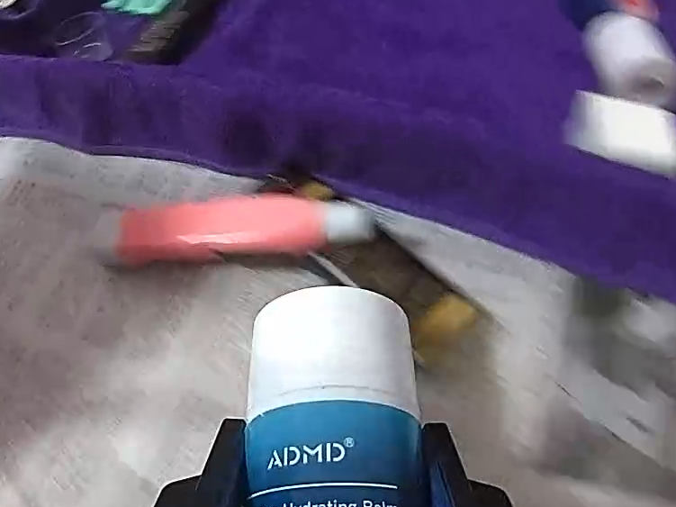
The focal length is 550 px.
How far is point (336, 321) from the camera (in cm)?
10.7
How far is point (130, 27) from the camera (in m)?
0.233
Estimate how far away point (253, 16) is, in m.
0.225
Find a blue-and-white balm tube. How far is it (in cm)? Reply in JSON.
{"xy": [336, 506], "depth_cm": 8.9}
